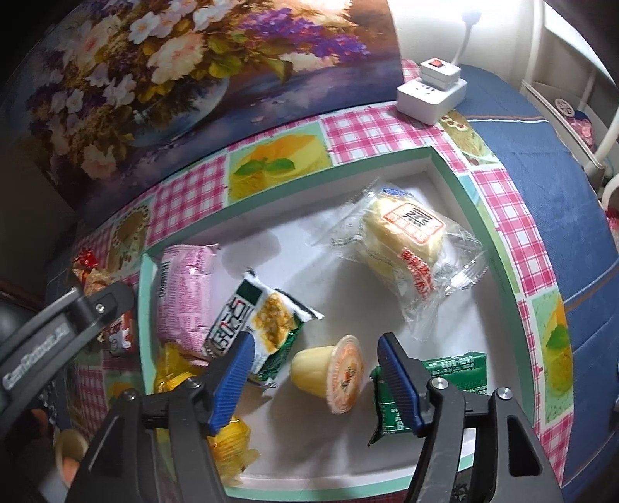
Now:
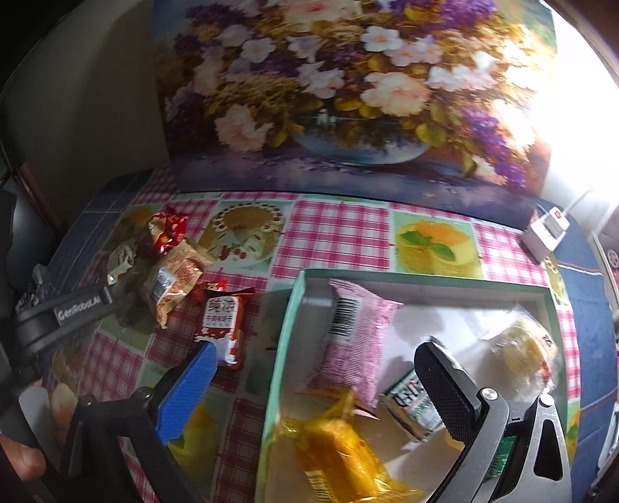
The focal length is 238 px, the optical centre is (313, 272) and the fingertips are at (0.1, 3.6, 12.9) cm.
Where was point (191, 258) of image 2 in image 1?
[96, 280]
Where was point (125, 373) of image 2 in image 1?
[97, 388]
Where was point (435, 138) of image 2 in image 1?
[229, 68]
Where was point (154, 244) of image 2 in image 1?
[81, 282]
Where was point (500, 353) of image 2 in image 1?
[355, 256]
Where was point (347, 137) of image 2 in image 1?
[162, 118]
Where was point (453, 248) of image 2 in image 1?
[293, 156]
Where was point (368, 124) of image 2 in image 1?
[170, 98]
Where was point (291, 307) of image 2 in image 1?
[141, 286]
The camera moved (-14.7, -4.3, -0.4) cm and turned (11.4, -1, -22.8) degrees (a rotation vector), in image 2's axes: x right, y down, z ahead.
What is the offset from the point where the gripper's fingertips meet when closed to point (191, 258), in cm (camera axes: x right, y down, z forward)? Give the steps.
Same point in image 1: (96, 280)
Lens distortion: too large to triangulate
Depth by eye ≈ 23.1 cm
Right of the camera ≈ -13.0 cm
Down from the camera ≈ -1.5 cm
From the fingertips = (right, down, depth) - fingertips = (-13.0, -1.5, 23.1) - (0.1, 3.6, 12.9) = (-13.1, -5.1, 10.2) cm
Would the fingertips close on that exact spot? no
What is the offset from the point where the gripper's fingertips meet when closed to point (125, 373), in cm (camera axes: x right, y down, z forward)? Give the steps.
Same point in image 1: (97, 388)
Lens distortion: too large to triangulate
Depth by eye ≈ 19.4 cm
Right of the camera ≈ -22.0 cm
Down from the camera ≈ 11.8 cm
From the fingertips = (right, down, depth) - fingertips = (-22.0, 11.8, 19.4) - (0.1, 3.6, 12.9) = (-22.1, 8.2, 6.5) cm
Would the fingertips close on that exact spot? no
